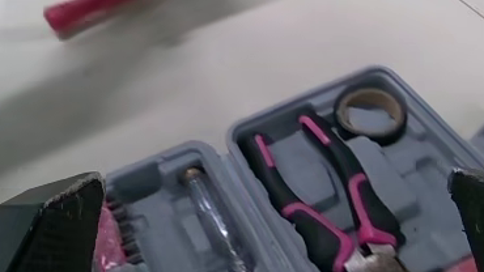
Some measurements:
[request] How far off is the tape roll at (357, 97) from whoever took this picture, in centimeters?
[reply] 32.5 centimeters
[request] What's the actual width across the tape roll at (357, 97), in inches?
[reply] 1.7 inches
